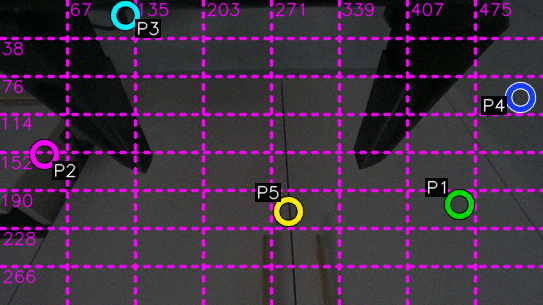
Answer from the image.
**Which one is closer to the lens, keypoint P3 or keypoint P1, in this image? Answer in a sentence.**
Comparing how far keypoint P3 and keypoint P1 are from the camera, the nearer is keypoint P1.

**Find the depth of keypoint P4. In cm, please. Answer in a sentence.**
The range from the camera to keypoint P4 is 47.8 centimeters.

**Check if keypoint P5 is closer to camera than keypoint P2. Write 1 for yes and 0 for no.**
1

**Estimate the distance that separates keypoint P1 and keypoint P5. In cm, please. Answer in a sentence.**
The vector from keypoint P1 to keypoint P5 has a length of 27.6 centimeters.

